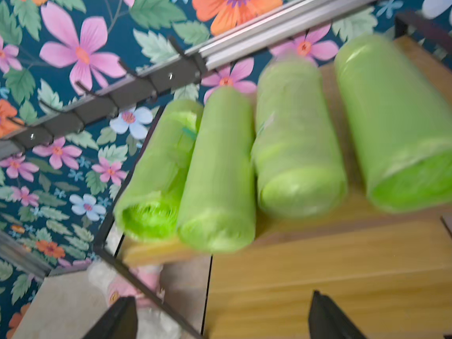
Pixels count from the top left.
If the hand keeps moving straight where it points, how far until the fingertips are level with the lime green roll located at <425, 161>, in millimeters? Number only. 53
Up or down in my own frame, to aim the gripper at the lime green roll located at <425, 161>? up
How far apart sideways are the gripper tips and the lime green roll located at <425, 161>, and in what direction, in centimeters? 9.5 right
